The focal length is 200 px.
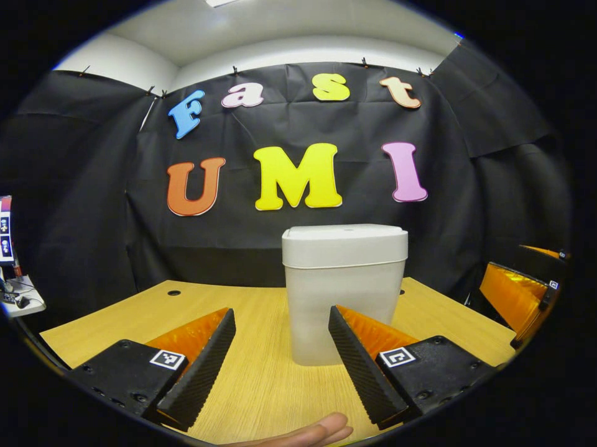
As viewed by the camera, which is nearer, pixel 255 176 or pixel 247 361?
pixel 247 361

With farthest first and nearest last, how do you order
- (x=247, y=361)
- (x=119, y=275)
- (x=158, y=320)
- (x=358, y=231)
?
(x=119, y=275) > (x=158, y=320) > (x=247, y=361) > (x=358, y=231)

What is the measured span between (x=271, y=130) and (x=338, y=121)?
0.29 m

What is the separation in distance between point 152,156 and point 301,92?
0.80 metres

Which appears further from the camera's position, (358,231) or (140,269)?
(140,269)

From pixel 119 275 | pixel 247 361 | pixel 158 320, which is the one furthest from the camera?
pixel 119 275

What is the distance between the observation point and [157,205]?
2.324 ft

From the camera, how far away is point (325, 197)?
2.422 ft

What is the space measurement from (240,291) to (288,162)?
584 mm

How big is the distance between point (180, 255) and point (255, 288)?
354 millimetres

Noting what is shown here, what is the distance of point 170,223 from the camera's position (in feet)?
2.33

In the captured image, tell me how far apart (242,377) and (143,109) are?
1.35 m

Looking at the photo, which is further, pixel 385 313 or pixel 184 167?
pixel 184 167

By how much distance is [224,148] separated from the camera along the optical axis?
2.490 ft

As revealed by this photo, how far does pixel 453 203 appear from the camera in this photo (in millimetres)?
654

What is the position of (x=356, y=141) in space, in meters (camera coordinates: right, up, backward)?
(0.247, 0.386, -0.742)

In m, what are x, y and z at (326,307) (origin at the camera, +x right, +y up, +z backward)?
(0.040, -0.132, -0.251)

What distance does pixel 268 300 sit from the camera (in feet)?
1.96

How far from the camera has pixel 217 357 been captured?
0.284 feet

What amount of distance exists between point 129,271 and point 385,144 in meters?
1.32

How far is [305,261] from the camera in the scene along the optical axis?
9.68 inches

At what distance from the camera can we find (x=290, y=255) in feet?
0.82

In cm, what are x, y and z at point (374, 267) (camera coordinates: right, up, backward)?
(10.0, -6.5, -24.2)
